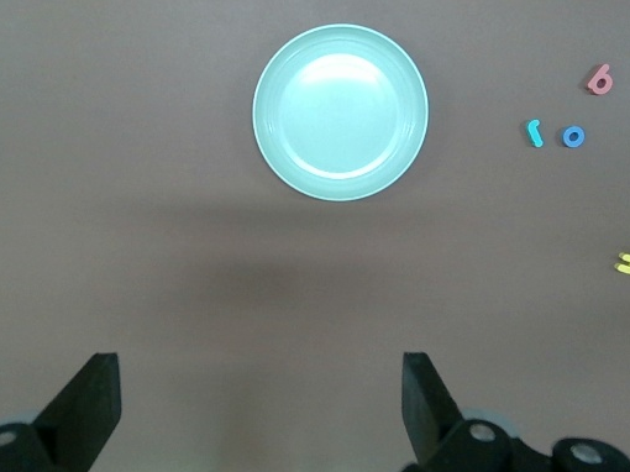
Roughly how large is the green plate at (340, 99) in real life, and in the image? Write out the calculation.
Physical size ≈ 19.7 cm
Edges: (340, 25), (340, 200)
Size in pixels = 200 - 25 = 175 px
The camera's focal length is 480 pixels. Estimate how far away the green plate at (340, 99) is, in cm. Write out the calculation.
Distance = focal length × physical size / size in pixels = 480 × 19.7 / 175 = 54.0 cm
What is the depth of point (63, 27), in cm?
54.8
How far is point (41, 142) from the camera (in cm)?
57.0
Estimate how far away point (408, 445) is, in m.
0.634
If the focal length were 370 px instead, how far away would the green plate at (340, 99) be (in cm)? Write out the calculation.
Distance = focal length × physical size / size in pixels = 370 × 19.7 / 175 = 41.7 cm
